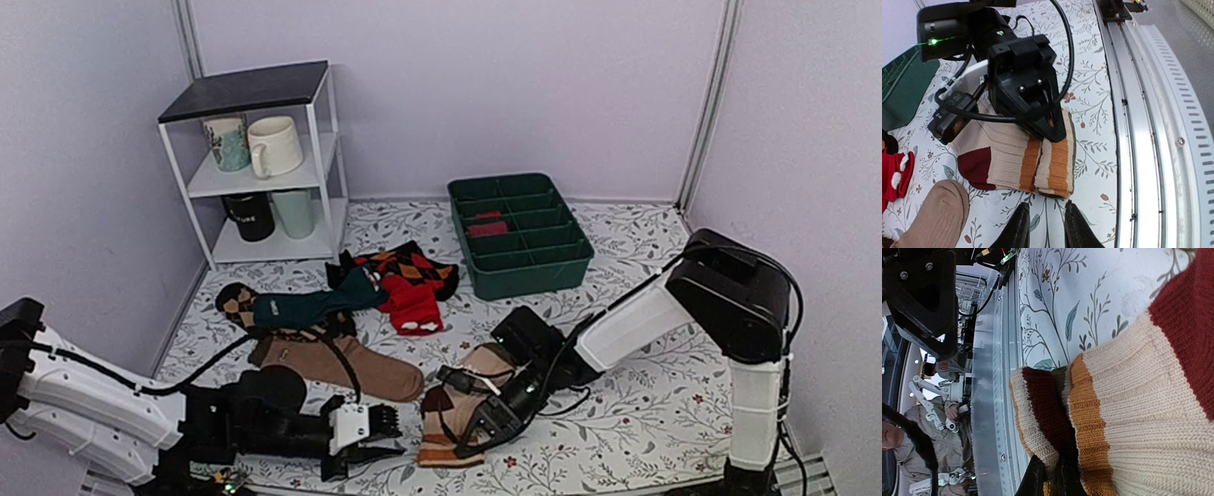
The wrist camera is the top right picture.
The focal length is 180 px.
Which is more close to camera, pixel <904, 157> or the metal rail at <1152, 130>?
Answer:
the metal rail at <1152, 130>
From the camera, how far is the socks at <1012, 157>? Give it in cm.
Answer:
19.6 cm
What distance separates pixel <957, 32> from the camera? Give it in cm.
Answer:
16.6 cm
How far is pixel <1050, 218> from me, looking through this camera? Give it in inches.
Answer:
6.1 in
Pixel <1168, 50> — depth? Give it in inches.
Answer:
9.7 in
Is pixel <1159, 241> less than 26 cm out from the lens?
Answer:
yes
